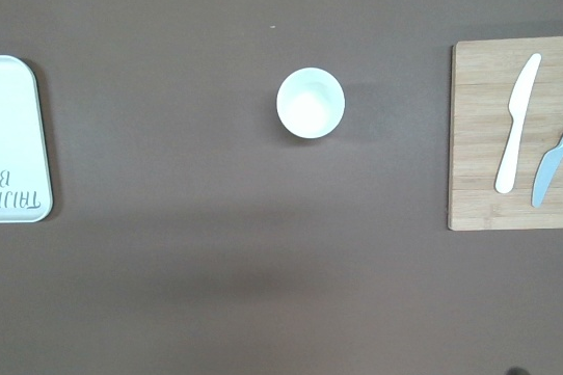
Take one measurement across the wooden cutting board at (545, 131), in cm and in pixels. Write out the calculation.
Real span ≈ 23.7 cm
Opposite edges: (545, 37), (545, 228)
Span in pixels = 228 − 37 = 191 px
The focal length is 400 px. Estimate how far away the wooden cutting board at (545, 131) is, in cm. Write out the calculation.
Depth = focal length × real span / span in pixels = 400 × 23.7 / 191 = 49.6 cm
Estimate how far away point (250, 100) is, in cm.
52.9
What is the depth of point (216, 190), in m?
0.553
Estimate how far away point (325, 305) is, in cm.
57.7
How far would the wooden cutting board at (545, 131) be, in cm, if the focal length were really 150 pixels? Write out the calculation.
Depth = focal length × real span / span in pixels = 150 × 23.7 / 191 = 18.6 cm
